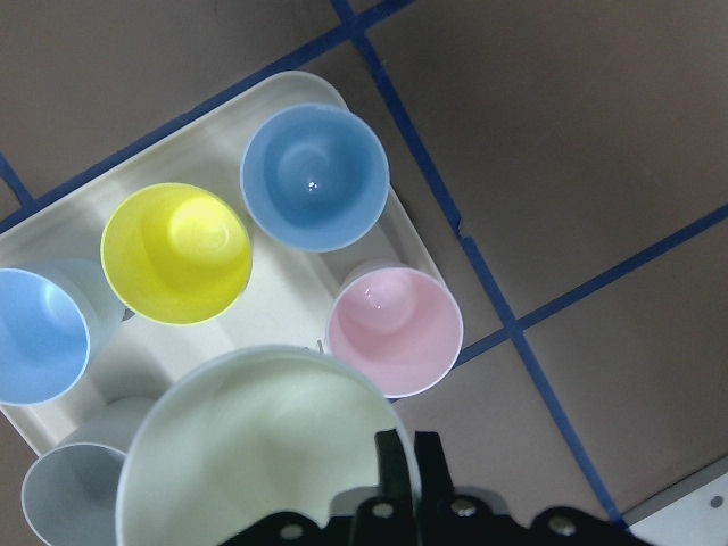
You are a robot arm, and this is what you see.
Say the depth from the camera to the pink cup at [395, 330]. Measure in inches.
14.3 inches
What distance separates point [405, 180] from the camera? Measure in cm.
35.9 centimeters
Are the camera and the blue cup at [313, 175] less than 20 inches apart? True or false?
true
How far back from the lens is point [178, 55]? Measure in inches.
13.0 inches
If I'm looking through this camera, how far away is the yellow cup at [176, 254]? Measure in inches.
13.7 inches
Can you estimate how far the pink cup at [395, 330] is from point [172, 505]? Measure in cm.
21.5 centimeters
